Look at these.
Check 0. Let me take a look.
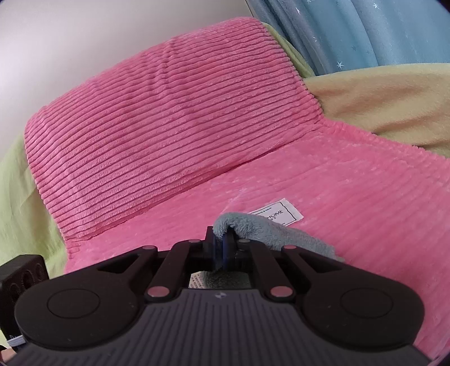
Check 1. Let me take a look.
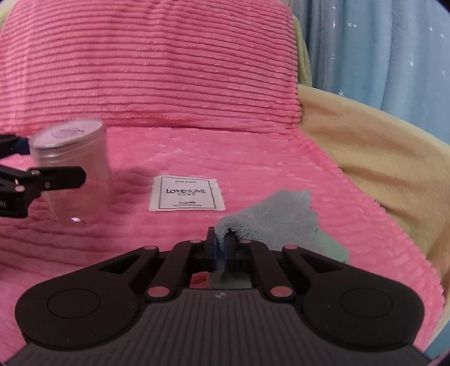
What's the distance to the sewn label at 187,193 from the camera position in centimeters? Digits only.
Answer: 25.5
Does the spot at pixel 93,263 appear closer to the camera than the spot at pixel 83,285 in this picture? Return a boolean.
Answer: false
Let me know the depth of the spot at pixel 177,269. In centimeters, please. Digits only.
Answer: 7.0
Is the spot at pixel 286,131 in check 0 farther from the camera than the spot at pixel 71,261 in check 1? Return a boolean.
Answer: true
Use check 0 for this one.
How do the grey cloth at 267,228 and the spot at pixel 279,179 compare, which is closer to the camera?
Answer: grey cloth at 267,228
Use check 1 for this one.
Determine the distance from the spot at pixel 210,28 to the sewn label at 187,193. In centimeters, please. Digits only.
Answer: 42.5
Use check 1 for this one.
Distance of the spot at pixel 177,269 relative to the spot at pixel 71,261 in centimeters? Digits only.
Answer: 14.4
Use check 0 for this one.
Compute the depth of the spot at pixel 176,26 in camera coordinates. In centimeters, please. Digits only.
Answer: 67.6
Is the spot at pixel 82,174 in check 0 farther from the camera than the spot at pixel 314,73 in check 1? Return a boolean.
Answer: false
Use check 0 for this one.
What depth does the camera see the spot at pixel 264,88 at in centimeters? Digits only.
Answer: 54.6
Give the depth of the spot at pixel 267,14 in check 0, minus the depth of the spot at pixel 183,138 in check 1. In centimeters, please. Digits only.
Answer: 16.9
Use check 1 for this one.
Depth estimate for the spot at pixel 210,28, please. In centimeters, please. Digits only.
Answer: 41.8
